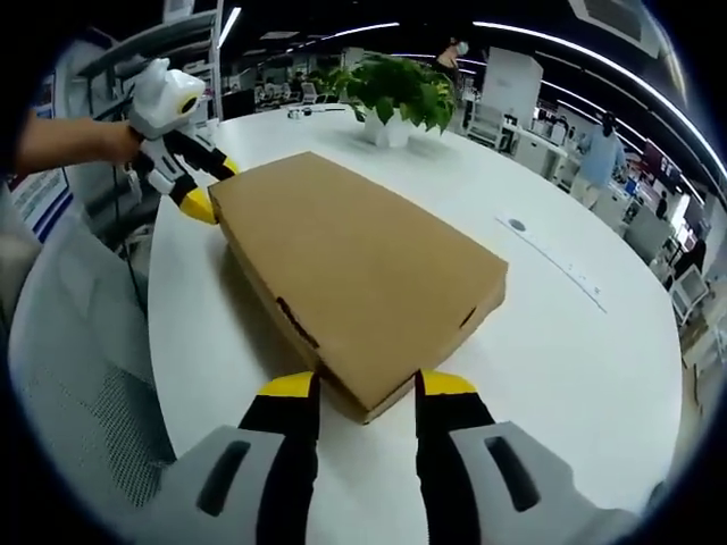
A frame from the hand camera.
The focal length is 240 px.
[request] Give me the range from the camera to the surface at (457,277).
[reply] Somewhere near 5.8in.
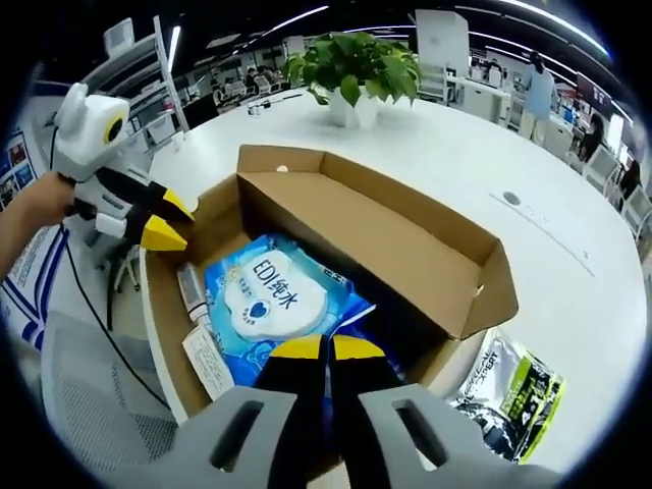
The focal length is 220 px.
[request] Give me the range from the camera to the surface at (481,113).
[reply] Somewhere near 73.1in.
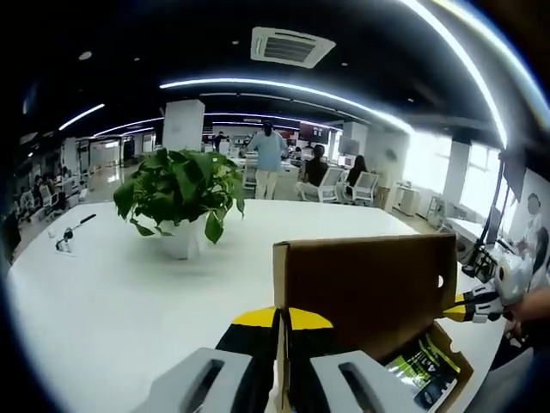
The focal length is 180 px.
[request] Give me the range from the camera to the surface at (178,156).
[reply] Somewhere near 12.6in.
